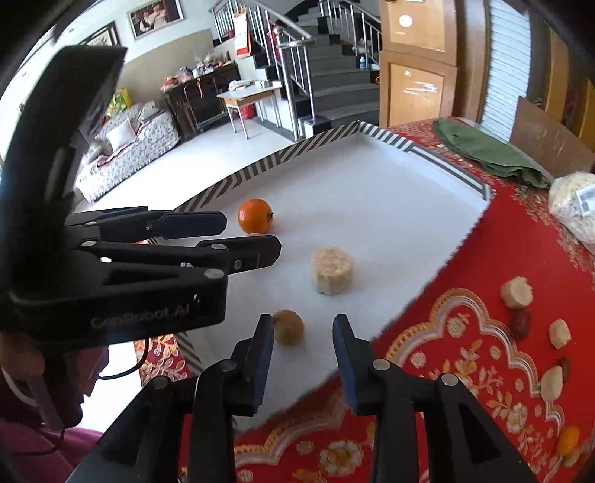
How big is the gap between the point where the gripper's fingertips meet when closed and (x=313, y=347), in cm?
4.1

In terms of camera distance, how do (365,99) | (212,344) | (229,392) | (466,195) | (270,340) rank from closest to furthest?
(229,392)
(270,340)
(212,344)
(466,195)
(365,99)

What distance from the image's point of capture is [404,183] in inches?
9.81

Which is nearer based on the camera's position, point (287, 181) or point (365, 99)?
point (287, 181)

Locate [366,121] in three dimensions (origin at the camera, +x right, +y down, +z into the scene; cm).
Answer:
(69.3, -148.5, 197.6)

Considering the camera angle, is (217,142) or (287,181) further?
(217,142)

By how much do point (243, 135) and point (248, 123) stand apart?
383 mm

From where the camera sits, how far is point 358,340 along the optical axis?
0.098 meters

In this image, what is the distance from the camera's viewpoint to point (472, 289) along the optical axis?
16.6 cm

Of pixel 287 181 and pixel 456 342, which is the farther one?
pixel 287 181

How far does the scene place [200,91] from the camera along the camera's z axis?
2135 millimetres

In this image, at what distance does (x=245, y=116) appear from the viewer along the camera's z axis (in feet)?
8.304

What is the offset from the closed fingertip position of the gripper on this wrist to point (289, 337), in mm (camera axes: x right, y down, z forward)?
(-8, 14, 24)

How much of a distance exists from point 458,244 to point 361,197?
0.387 ft

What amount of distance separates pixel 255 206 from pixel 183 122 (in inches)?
125.45

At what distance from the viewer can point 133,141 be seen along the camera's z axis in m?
2.130

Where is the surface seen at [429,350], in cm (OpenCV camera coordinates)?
(9.9, 6.6, 14.6)

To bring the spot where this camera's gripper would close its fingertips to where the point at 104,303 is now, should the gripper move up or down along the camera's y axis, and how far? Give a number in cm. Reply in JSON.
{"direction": "up", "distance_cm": 2.5}

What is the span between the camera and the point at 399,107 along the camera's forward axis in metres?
0.886

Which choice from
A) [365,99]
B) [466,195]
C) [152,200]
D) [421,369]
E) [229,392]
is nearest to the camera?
[229,392]

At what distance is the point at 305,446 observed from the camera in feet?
0.395

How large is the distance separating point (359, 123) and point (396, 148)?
0.074m

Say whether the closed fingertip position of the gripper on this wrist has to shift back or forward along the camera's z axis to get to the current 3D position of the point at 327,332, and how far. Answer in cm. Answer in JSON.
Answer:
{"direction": "forward", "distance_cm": 3.6}

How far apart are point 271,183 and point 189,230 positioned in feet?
0.493

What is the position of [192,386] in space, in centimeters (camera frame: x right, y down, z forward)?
(-4.0, 4.6, 7.0)

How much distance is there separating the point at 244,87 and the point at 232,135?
0.619 metres

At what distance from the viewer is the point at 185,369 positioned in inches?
6.36
